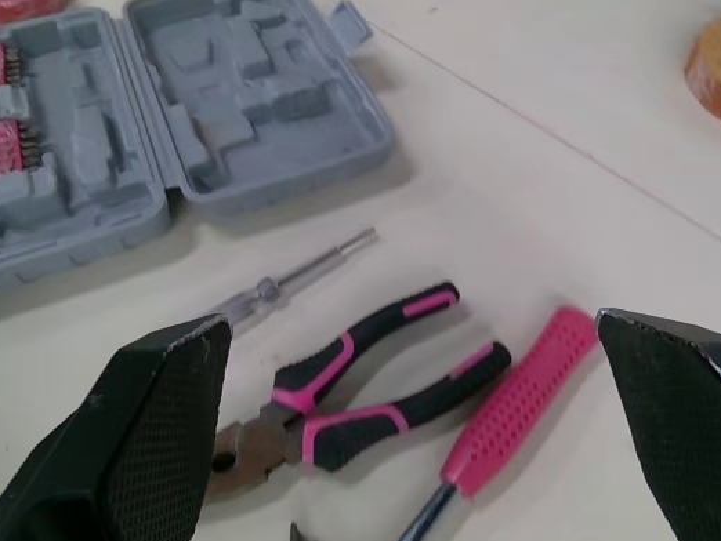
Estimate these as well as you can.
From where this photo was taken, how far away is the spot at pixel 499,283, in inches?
10.5 in.
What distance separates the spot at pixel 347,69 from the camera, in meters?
0.339 m.
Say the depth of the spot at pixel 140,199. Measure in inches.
11.8 in.
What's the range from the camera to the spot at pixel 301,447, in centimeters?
21.4 cm.
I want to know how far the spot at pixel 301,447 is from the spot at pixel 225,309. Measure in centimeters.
7.7 cm.
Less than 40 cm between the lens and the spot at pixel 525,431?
Yes.
